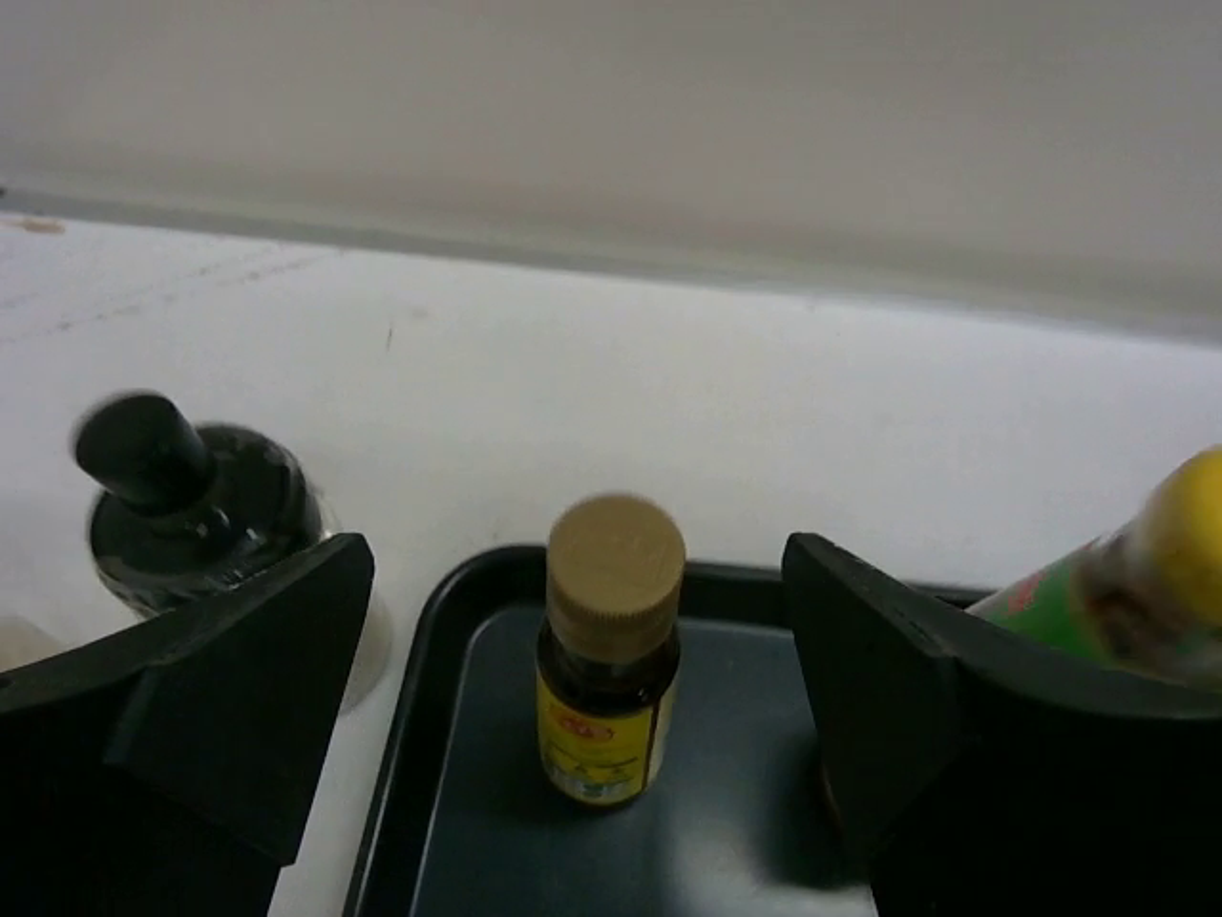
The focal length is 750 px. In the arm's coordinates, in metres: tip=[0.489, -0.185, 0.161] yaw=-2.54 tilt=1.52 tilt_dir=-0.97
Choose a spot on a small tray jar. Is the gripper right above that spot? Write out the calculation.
Small tray jar: pixel (608, 639)
Going straight down, the gripper lands at: (573, 552)
Gap right in the picture: about 0.007 m
Gap up in the picture: about -0.012 m
Picture right, in the arm's axes = (cos(yaw), sin(yaw)) = (cos(-2.54), sin(-2.54)) = (-0.824, -0.566)
Picture up, in the arm's axes = (-sin(yaw), cos(yaw)) = (0.566, -0.824)
Move = gap right * picture right + gap up * picture up = 0.007 * (-0.824, -0.566) + (-0.012) * (0.566, -0.824) = (-0.013, 0.006) m
Goal = tip + move = (0.489, -0.185) + (-0.013, 0.006) = (0.476, -0.179) m
Length of the move = sqrt((-0.013)^2 + 0.006^2) = 0.014 m
Lined up (within 0.02 m)? 0.014 < 0.02, so yes
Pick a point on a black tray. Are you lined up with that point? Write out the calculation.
Black tray: pixel (468, 831)
Going straight down, the gripper lands at: (573, 552)
Gap right in the picture: about -0.033 m
Gap up in the picture: about -0.023 m
Picture right, in the arm's axes = (cos(yaw), sin(yaw)) = (cos(-2.54), sin(-2.54)) = (-0.824, -0.566)
Picture up, in the arm's axes = (-sin(yaw), cos(yaw)) = (0.566, -0.824)
Move = gap right * picture right + gap up * picture up = -0.033 * (-0.824, -0.566) + (-0.023) * (0.566, -0.824) = (0.014, 0.038) m
Goal = tip + move = (0.489, -0.185) + (0.014, 0.038) = (0.503, -0.147) m
Length of the move = sqrt(0.014^2 + 0.038^2) = 0.040 m
Lined up (within 0.02 m)? 0.040 >= 0.02, so no
